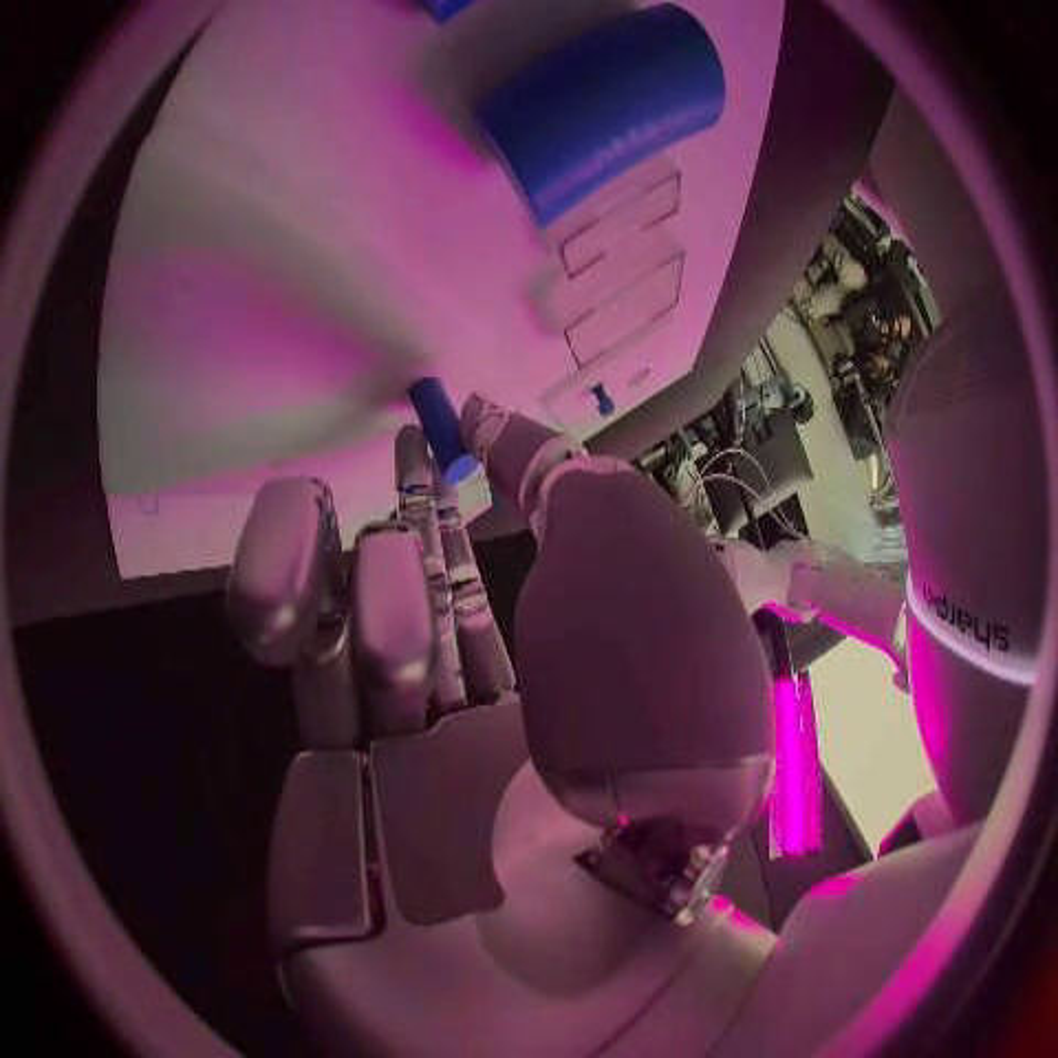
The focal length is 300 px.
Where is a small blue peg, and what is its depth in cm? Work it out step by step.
Location: (439, 422)
Edge pixels: (421, 378), (463, 480)
Size in the image = √((463 − 421)² + (480 − 378)²) = 110 px
True size ≈ 4.6 cm
Depth = focal length × true size / size in the image = 300 × 4.6 / 110 = 12.5 cm
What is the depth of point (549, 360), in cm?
17.5
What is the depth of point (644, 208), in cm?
8.4
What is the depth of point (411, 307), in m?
0.097
